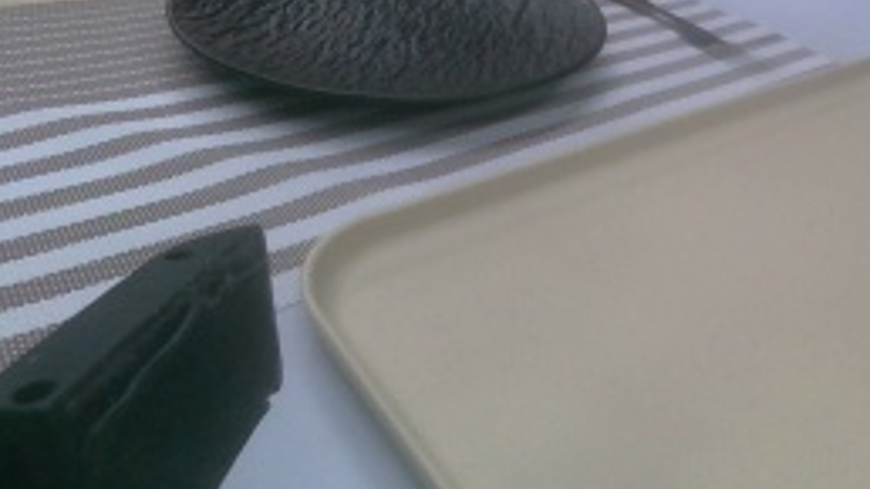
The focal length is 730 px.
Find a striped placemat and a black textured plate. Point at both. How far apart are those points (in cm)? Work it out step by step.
Striped placemat: pixel (52, 146), depth ≈ 26.7 cm
Black textured plate: pixel (365, 18), depth ≈ 38.2 cm
Offset in the image plane ≈ 11.6 cm
Depth offset = 38.2 - 26.7 = 11.5 cm
Total distance = sqrt(offset in the image plane^2 + depth offset^2) = sqrt(11.6^2 + 11.5^2) = 16.3 cm
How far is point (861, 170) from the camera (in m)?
0.323
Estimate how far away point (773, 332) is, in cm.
22.9
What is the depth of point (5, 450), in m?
0.054
